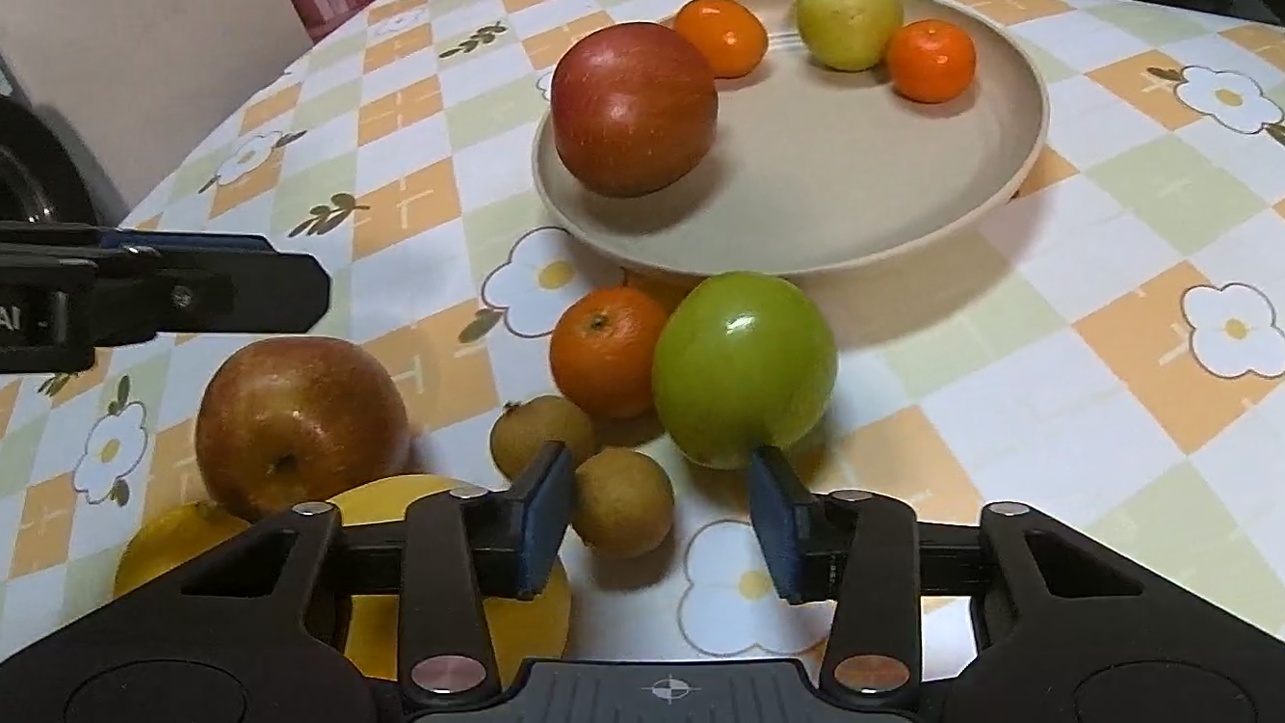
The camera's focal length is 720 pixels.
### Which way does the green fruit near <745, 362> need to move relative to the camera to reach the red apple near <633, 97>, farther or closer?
farther

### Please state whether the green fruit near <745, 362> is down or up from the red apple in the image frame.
down

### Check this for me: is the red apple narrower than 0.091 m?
yes

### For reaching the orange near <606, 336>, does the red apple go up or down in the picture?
down

